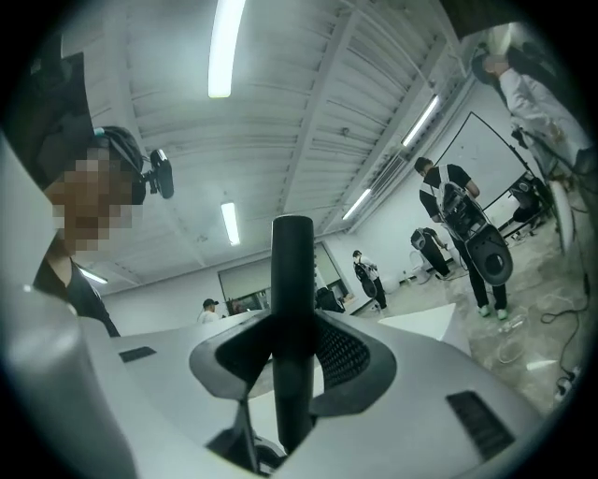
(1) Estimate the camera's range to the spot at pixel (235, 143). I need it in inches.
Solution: 53.3 inches.
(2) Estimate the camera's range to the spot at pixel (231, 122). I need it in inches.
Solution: 44.2 inches.
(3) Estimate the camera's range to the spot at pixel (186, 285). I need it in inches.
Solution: 111.2 inches.
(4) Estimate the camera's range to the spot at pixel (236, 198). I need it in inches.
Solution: 82.0 inches.
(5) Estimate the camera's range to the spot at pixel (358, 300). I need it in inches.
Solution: 152.9 inches.
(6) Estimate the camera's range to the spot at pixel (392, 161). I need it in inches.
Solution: 98.0 inches.
